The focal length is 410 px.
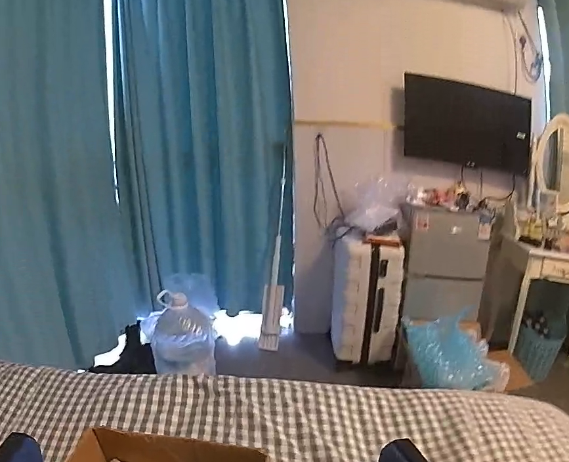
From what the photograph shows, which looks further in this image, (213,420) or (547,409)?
(547,409)

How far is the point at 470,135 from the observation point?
74.79 inches

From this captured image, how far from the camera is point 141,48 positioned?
201.9 cm

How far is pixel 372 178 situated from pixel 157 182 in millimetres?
1157

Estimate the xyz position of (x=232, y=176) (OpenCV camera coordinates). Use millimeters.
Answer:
(-270, -298, 2166)

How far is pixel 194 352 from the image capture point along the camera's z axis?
5.264 ft

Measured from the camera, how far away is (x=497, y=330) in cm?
196.5

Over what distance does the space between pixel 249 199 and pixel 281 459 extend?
1.805 metres

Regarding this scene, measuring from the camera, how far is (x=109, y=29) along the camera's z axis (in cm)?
193.2

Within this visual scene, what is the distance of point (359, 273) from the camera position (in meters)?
1.734

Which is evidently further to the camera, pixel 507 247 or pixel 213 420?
pixel 507 247

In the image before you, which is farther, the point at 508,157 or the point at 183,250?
the point at 183,250

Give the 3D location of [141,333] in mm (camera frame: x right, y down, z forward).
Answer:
(-757, 535, 2004)

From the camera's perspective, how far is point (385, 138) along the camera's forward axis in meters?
2.013

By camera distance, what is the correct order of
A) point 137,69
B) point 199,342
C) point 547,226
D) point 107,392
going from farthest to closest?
point 137,69 → point 547,226 → point 199,342 → point 107,392

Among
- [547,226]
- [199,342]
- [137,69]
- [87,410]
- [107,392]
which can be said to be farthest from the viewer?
[137,69]

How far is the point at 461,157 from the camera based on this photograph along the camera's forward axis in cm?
194.1

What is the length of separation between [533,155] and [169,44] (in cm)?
201.1

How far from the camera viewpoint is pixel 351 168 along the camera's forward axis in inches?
81.31

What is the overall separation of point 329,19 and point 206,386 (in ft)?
6.351

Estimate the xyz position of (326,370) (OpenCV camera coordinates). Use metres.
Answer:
(0.219, 0.671, 1.901)

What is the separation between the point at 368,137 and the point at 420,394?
1.592 meters

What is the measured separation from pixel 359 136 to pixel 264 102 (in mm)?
523
